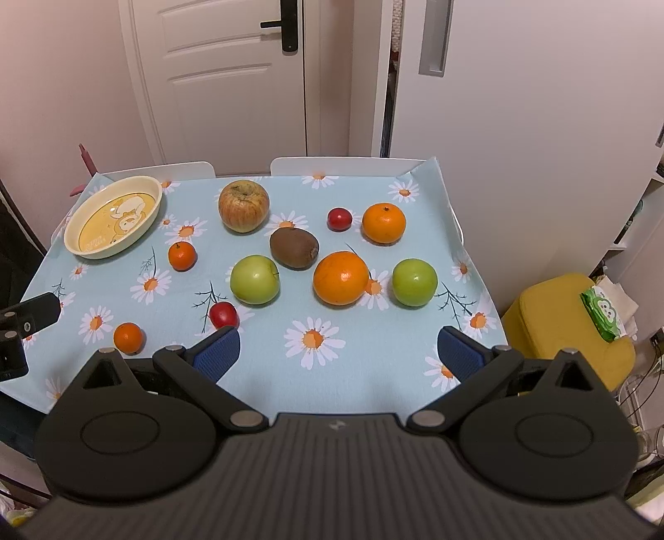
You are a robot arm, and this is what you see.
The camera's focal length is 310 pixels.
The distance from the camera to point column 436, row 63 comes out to 17 in.
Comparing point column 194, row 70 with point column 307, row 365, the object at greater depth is point column 194, row 70.
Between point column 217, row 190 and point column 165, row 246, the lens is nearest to point column 165, row 246.
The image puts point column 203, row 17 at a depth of 36 in.
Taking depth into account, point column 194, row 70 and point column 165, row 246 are 43 in apart.
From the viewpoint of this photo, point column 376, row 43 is 18 in away.
